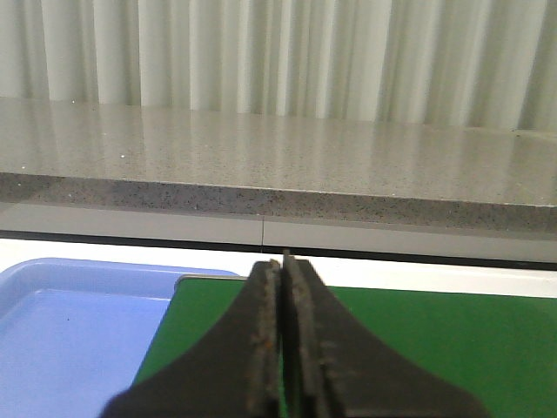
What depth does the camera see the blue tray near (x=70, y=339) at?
39.6 centimetres
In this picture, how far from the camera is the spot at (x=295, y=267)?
11.4 centimetres
